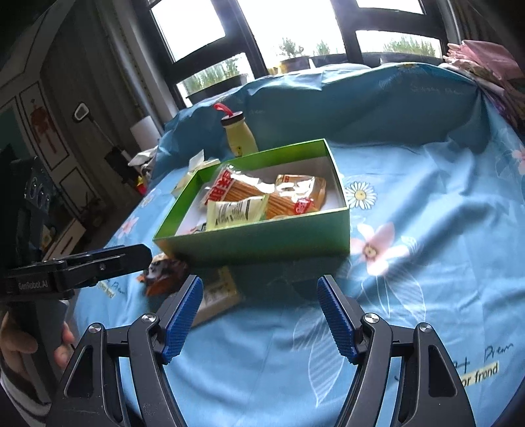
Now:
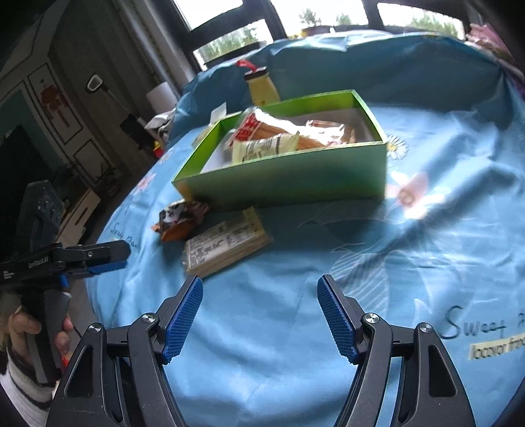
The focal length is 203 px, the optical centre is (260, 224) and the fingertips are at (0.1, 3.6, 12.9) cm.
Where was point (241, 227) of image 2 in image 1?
[216, 286]
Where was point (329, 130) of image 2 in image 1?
[299, 186]
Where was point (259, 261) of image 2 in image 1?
[233, 317]
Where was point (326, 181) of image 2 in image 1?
[293, 243]
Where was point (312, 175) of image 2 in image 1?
[279, 239]
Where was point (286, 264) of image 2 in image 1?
[257, 321]
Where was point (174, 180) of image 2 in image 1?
[154, 238]
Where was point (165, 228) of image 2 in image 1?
[149, 283]
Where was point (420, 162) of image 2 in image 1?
[387, 212]
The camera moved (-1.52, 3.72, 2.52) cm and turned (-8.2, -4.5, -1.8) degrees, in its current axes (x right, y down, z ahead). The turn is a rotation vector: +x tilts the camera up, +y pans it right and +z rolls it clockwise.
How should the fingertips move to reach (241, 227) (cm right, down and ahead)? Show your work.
In image 1: (216, 286)
Lens distortion: too large to triangulate
Estimated depth ~ 22.9 cm
Right of the camera = (x - centre x) * depth / focal length = (241 - 260) * 22.9 / 203 = -2.1 cm
Down from the camera = (y - centre y) * depth / focal length = (227 - 224) * 22.9 / 203 = 0.3 cm
From the fingertips = (right, down, depth) - fingertips = (-2.1, 0.3, 22.9) - (0.1, 3.6, 12.9) = (-2.2, -3.3, 10.0) cm
If I closed now, would that point be between the fingertips? no
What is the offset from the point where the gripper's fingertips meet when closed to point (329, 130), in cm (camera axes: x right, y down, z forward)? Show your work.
In image 1: (299, 186)
Lens distortion: too large to triangulate
Estimated depth ~ 26.6 cm
Right of the camera ~ 10.2 cm
Down from the camera ~ -13.9 cm
From the fingertips = (right, down, depth) - fingertips = (10.2, -13.9, 26.6) - (0.1, 3.6, 12.9) = (10.1, -17.5, 13.7) cm
If I closed now, would that point be between the fingertips? no
